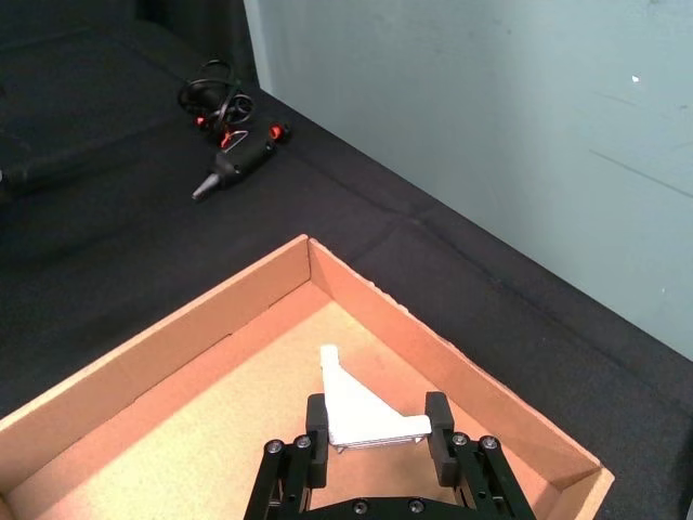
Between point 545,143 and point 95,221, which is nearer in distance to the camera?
point 95,221

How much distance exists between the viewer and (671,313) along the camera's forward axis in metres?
0.54

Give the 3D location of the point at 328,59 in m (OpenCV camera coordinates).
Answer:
(-0.032, -0.387, 0.815)

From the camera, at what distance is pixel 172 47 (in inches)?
22.03

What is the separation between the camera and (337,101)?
85.7cm

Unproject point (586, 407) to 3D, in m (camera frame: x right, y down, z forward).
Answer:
(0.138, 0.085, 0.243)

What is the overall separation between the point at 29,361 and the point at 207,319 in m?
0.11

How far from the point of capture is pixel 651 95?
1.449 ft

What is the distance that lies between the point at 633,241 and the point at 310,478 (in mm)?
554

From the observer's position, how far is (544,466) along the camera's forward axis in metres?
0.21

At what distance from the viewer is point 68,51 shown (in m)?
0.54

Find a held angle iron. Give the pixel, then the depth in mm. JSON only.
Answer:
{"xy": [351, 411], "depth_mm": 153}

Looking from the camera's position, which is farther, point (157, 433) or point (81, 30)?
point (81, 30)

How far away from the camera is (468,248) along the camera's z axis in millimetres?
326

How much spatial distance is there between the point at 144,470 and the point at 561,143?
0.56 meters

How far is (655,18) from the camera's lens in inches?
16.14

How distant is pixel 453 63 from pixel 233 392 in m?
0.56

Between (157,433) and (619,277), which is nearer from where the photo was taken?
(157,433)
